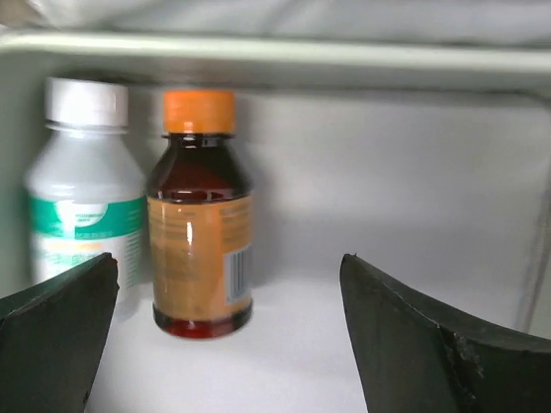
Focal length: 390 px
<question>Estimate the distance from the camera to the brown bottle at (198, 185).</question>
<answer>0.145 metres</answer>
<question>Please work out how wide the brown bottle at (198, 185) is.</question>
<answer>0.040 metres</answer>
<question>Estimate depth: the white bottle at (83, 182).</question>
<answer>0.146 metres</answer>
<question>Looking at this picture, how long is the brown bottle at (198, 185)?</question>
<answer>0.098 metres</answer>
